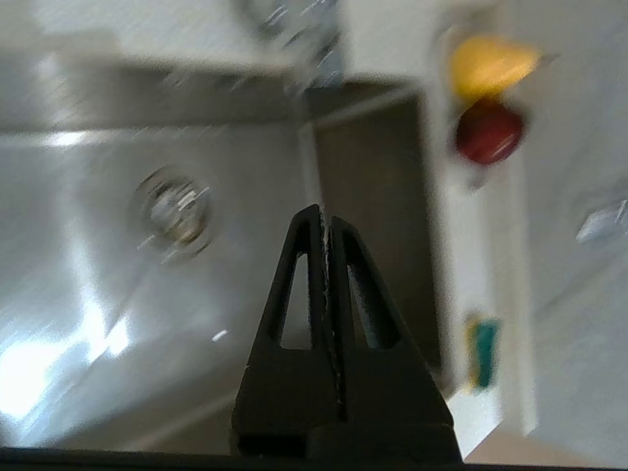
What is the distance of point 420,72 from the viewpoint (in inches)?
21.48

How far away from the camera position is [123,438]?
1.635ft

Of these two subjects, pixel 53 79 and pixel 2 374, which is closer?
pixel 53 79

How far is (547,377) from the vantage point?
645 mm

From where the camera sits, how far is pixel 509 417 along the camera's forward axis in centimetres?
67.3

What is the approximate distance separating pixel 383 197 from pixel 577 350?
0.340 meters

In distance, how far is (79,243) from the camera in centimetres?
46.9

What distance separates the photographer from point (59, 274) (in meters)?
0.454

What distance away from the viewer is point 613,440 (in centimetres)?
59.6

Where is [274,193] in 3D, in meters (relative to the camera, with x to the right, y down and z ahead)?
(-0.063, -0.065, 0.667)

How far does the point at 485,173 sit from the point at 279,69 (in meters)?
0.370

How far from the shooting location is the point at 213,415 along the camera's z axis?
575 mm

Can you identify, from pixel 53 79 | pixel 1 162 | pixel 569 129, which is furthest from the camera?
pixel 569 129

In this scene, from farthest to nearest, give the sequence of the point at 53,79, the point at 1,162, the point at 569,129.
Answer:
the point at 569,129, the point at 1,162, the point at 53,79

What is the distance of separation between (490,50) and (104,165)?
49.4 cm

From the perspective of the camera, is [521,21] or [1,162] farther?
[521,21]

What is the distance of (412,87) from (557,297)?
1.164ft

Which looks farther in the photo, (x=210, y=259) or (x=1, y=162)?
(x=210, y=259)

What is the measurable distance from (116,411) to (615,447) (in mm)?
656

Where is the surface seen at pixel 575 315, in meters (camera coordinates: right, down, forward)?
(0.355, 0.110, 0.606)

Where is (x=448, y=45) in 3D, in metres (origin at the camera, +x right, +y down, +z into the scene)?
(0.175, -0.249, 0.574)

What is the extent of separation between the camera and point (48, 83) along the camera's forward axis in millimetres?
293

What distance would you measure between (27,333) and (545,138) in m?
0.681
